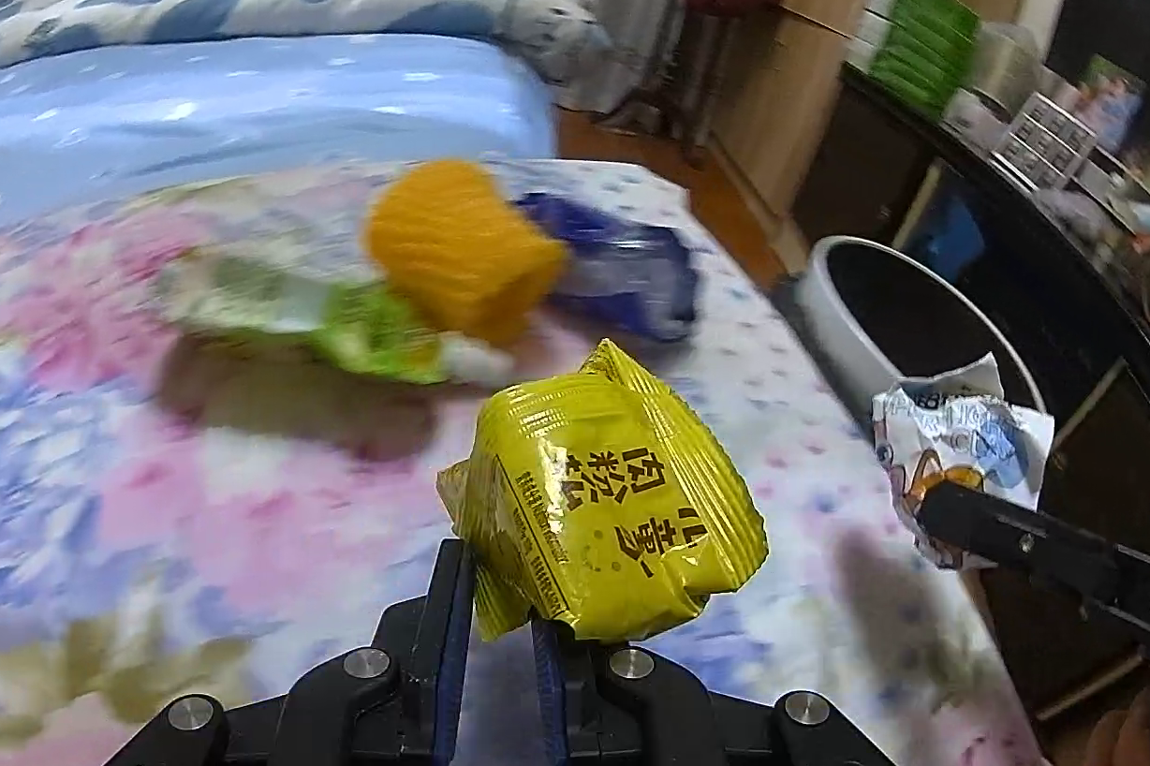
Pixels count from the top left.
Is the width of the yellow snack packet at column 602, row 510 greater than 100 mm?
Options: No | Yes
No
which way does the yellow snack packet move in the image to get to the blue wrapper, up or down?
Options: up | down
up
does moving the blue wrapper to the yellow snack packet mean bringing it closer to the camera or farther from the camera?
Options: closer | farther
closer
